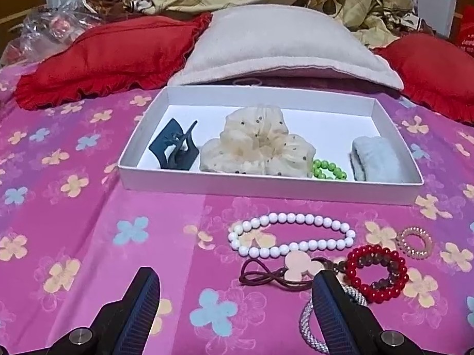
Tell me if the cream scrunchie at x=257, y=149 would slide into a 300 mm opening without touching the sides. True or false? true
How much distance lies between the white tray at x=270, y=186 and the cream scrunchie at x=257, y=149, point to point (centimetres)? I'd say 5.1 cm.
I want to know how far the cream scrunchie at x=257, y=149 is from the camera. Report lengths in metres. I'd estimate 0.351 m.
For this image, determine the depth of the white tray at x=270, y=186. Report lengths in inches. 12.7 in or so.
